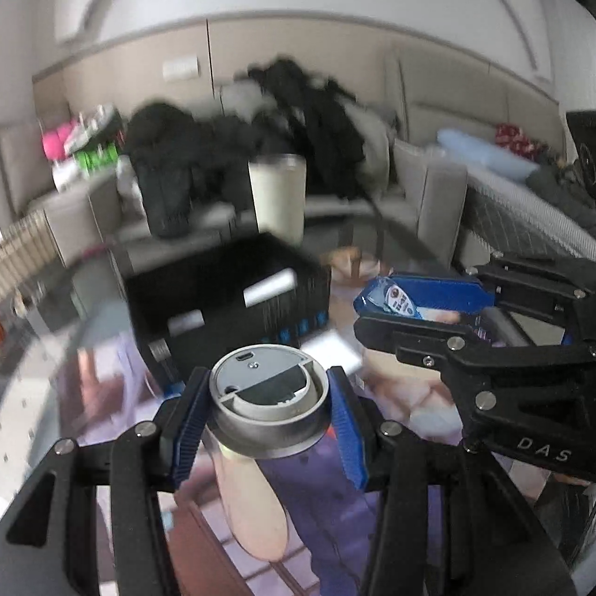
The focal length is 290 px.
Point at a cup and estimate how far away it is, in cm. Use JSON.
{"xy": [277, 176], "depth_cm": 36.0}
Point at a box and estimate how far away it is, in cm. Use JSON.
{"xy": [210, 280], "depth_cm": 32.1}
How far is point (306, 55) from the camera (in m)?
1.008
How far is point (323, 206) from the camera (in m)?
0.808
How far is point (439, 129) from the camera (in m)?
1.087
